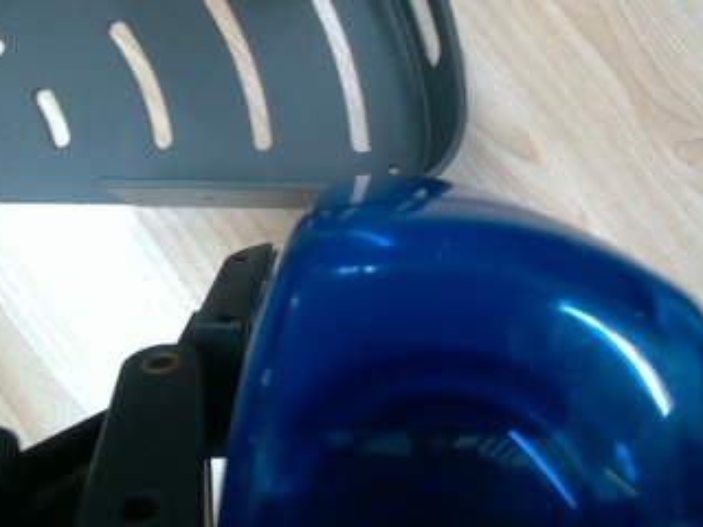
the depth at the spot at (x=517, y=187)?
20.8 cm.
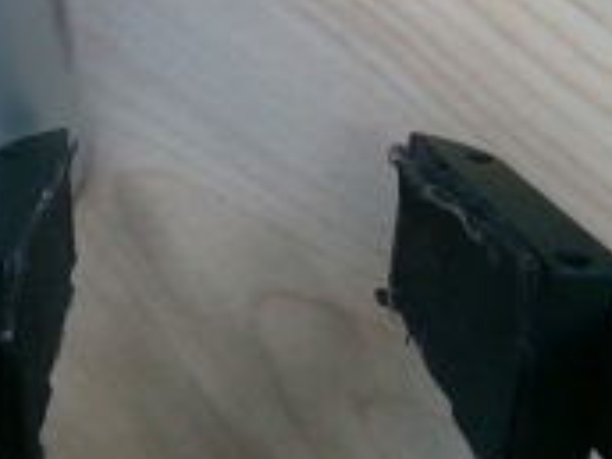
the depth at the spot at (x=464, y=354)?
8.6 cm.
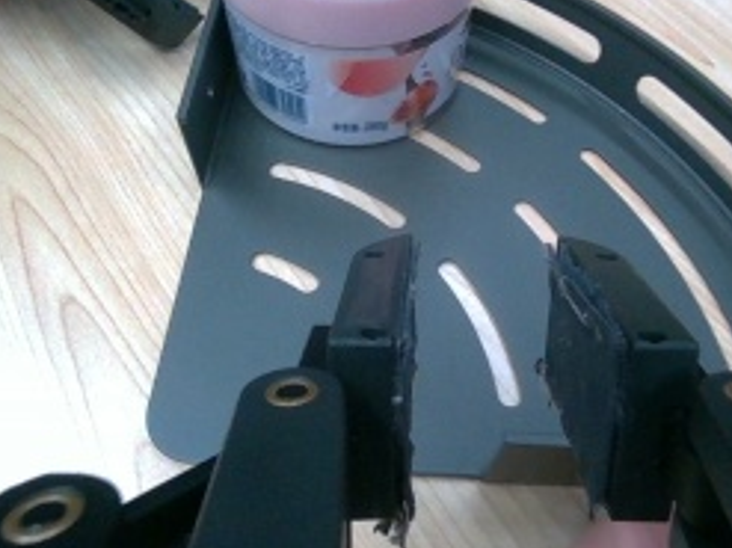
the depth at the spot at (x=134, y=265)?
23.0 cm.
